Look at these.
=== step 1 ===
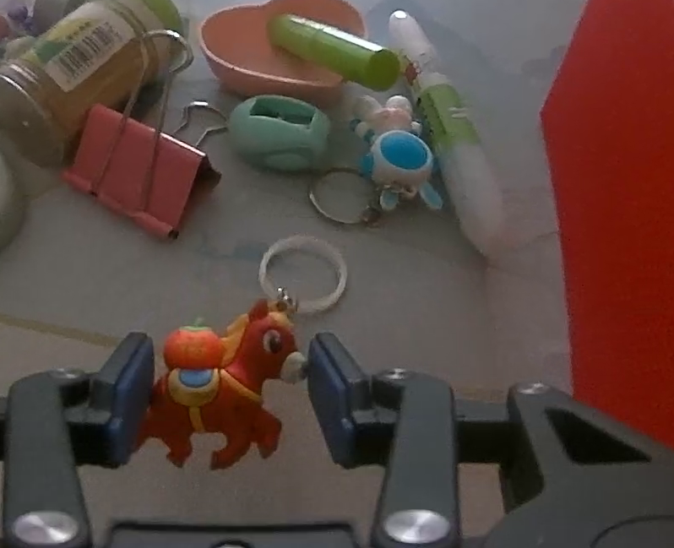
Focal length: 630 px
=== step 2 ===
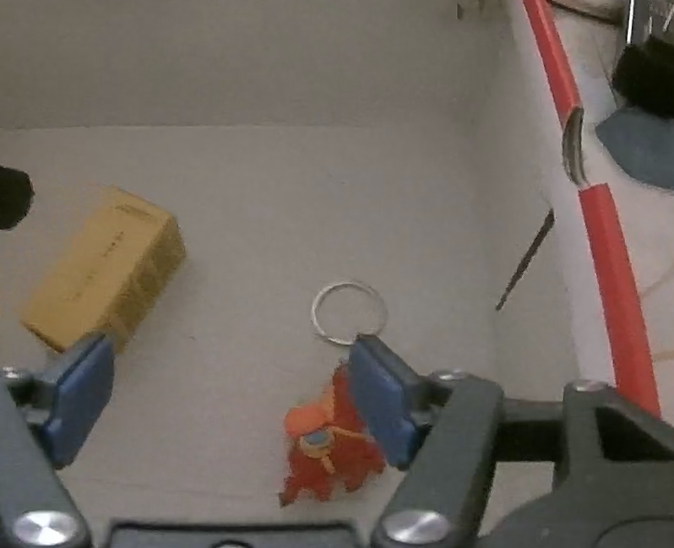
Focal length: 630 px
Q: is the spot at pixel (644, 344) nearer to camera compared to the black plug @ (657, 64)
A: Yep
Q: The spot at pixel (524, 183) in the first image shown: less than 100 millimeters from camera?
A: Nope
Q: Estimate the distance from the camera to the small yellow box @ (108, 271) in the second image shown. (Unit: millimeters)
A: 221 millimeters
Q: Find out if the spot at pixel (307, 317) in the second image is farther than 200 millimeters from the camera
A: Yep
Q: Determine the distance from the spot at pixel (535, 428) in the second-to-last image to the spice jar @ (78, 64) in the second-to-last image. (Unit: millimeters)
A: 192 millimeters
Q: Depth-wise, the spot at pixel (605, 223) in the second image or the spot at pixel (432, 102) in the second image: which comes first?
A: The spot at pixel (605, 223) in the second image
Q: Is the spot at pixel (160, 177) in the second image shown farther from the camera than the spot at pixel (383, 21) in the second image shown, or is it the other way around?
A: The spot at pixel (160, 177) in the second image shown
